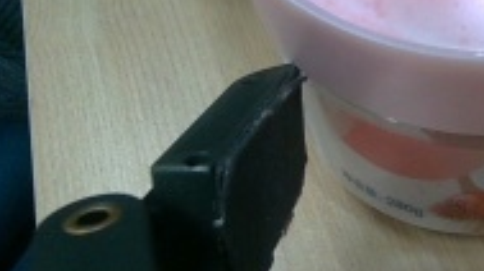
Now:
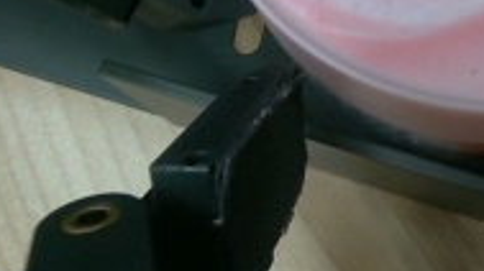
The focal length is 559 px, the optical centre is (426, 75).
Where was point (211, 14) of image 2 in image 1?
moved
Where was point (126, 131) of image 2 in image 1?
out of view
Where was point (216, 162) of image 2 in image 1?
on the gripper
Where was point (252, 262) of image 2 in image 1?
on the gripper
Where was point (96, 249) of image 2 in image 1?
on the gripper
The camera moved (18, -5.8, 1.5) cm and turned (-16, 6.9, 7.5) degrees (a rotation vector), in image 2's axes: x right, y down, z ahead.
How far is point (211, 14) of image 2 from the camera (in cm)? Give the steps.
Same point in image 1: it moved, so can't triangulate
Depth ≈ 12.5 cm
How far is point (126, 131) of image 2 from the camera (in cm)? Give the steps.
Same point in image 1: out of view, so can't triangulate
Depth ≈ 14.5 cm
